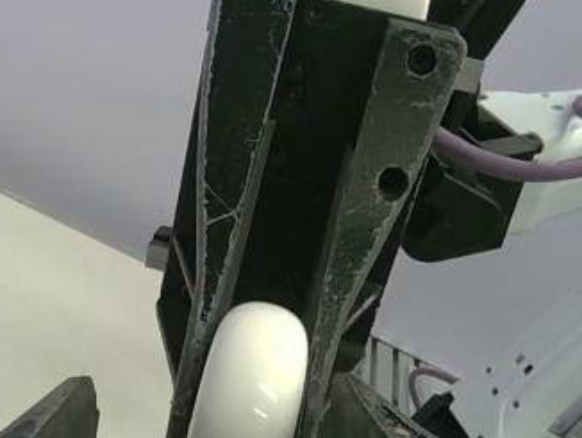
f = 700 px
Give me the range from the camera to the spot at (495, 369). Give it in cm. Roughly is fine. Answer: Estimated at 53 cm.
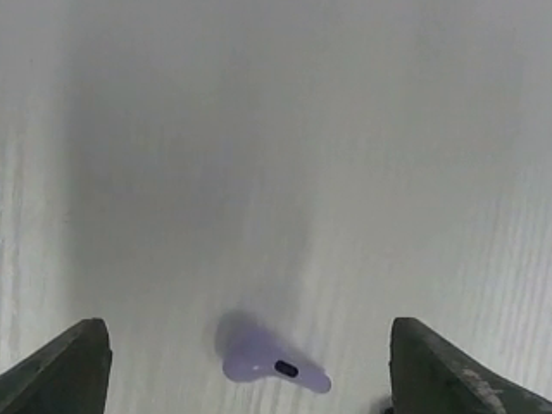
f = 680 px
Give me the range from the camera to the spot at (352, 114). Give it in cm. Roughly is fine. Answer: Estimated at 18 cm.
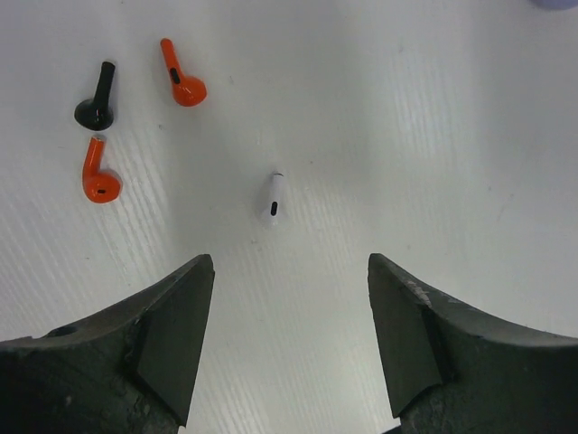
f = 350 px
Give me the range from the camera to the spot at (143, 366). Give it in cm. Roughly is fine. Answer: Estimated at 8 cm.
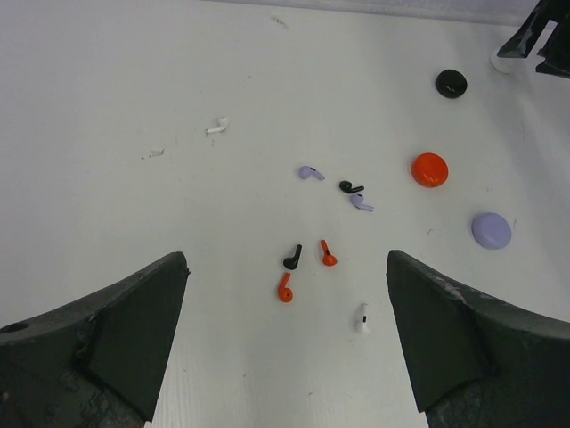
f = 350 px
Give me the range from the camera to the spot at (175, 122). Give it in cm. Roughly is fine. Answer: Estimated at 43 cm.
